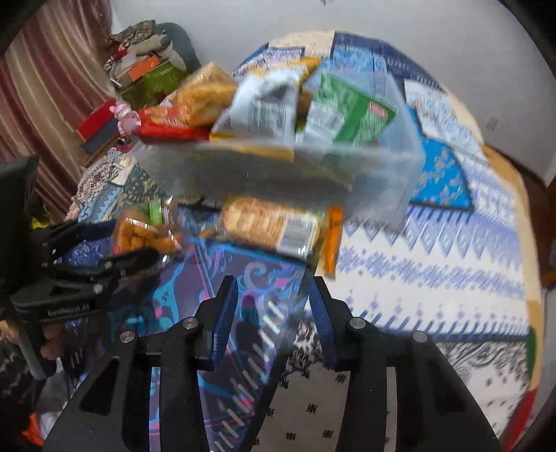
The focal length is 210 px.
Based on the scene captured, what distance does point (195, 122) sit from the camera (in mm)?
140

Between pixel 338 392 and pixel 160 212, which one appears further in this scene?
pixel 160 212

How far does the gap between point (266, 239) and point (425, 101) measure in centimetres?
42.2

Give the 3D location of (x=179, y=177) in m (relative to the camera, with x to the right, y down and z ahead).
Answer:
(-0.090, -0.052, 0.190)

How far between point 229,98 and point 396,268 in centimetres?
17.8

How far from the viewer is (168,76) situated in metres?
1.11

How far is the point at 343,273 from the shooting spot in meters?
0.14

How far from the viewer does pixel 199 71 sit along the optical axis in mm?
176

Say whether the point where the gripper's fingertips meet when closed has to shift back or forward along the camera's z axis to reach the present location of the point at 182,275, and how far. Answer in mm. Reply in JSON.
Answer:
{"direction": "forward", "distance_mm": 34}

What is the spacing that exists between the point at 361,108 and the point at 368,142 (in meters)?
0.02

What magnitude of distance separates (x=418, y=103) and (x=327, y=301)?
1.392ft

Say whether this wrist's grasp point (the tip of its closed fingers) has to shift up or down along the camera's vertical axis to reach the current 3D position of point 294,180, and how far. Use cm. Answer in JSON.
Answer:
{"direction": "up", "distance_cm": 7.2}

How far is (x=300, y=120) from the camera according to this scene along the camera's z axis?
12.8cm

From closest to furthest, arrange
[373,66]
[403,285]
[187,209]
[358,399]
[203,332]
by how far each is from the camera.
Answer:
1. [358,399]
2. [203,332]
3. [403,285]
4. [187,209]
5. [373,66]

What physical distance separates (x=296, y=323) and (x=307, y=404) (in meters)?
0.06

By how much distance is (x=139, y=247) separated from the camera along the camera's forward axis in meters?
0.15

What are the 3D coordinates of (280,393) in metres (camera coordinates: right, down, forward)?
(0.006, 0.100, 0.104)

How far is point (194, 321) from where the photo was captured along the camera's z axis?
0.07m

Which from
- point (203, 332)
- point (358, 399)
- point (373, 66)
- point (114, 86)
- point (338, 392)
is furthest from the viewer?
point (114, 86)

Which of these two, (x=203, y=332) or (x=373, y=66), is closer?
(x=203, y=332)

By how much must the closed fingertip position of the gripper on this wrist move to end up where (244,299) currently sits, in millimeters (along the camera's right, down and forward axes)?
(-20, 11, 14)

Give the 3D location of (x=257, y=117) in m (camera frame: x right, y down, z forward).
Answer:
(-0.009, -0.071, 0.122)

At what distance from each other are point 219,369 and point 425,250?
173mm

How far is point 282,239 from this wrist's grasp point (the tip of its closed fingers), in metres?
0.04

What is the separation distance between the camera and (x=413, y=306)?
0.12m

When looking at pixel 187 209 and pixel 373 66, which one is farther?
pixel 373 66

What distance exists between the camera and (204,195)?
21.0 centimetres
